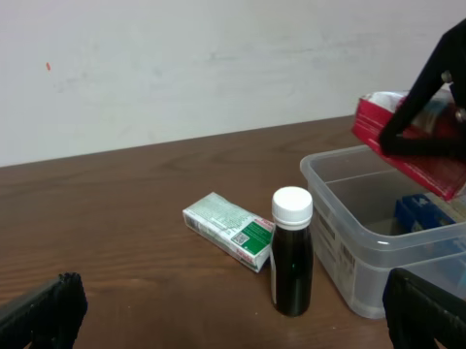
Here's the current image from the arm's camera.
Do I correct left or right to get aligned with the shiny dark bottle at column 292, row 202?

Confirmed: right.

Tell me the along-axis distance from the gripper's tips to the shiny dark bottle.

The shiny dark bottle: 126 mm.

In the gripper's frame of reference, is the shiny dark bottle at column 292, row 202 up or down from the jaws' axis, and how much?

Go 46 mm down.

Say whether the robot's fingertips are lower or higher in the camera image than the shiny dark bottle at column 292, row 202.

In the camera image, the robot's fingertips appear lower than the shiny dark bottle at column 292, row 202.

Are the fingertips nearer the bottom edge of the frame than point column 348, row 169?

Yes.

